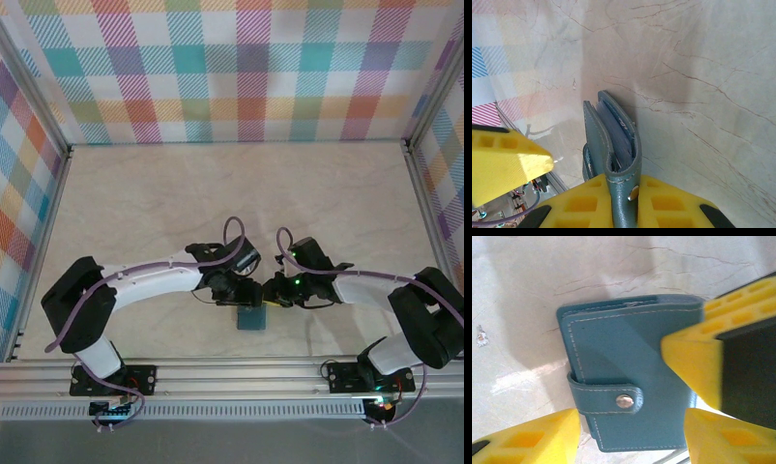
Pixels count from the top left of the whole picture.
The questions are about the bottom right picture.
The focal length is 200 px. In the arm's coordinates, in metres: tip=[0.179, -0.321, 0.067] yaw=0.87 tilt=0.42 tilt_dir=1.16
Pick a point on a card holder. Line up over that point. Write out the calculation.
Card holder: at (623, 349)
Where the gripper would land: (615, 393)
Gap right in the image ~ 0.005 m
Gap up in the image ~ 0.027 m
Image right, in the arm's axes = (cos(yaw), sin(yaw)) = (cos(0.87), sin(0.87)) = (0.645, 0.764)
Image up, in the arm's axes = (-sin(yaw), cos(yaw)) = (-0.764, 0.645)
Move = gap right * image right + gap up * image up = 0.005 * (0.645, 0.764) + 0.027 * (-0.764, 0.645) = (-0.017, 0.021) m
New position = tip + move = (0.179, -0.321) + (-0.017, 0.021) = (0.162, -0.300) m
Length of the move = sqrt((-0.017)**2 + 0.021**2) = 0.027 m
Lined up before moving (within 0.02 m)? 0.027 >= 0.02, so no
